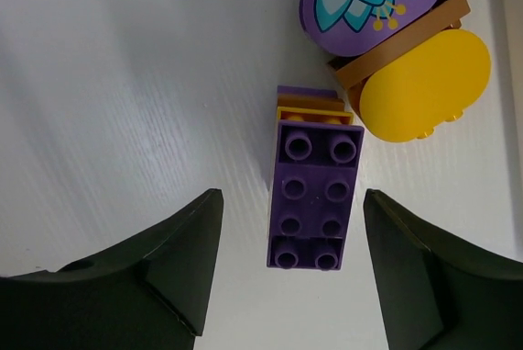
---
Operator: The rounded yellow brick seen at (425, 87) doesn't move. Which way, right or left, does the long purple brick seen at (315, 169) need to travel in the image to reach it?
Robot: Right
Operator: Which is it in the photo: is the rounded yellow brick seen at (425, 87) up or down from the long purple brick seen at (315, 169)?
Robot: Up
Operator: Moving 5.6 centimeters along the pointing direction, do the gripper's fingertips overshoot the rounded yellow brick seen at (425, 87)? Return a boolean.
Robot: True
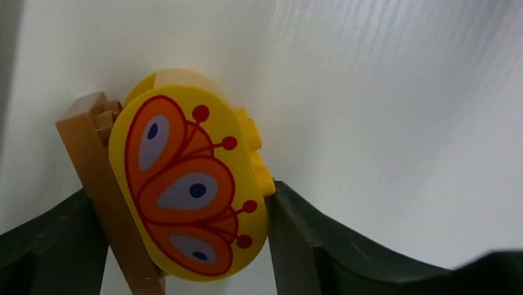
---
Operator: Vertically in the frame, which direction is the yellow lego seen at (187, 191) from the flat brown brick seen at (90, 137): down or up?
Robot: Down
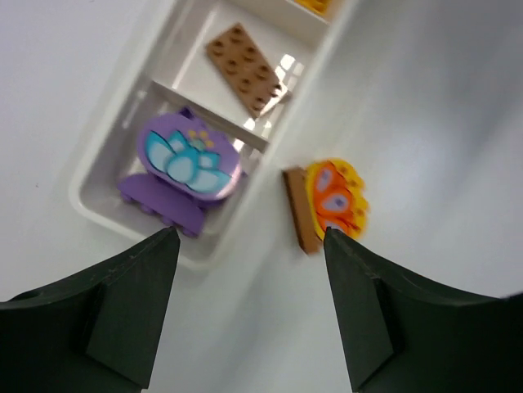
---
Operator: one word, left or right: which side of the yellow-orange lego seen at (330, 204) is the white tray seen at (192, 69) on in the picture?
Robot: Left
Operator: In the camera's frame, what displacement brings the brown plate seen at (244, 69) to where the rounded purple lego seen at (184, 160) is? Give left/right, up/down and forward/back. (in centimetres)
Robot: Left by 3.2 centimeters / down by 7.1 centimeters / back by 4.7 centimeters
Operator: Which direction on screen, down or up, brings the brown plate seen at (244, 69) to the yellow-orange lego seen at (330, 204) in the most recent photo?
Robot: Down
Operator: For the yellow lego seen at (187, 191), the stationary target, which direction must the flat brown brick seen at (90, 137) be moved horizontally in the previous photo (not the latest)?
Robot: Right
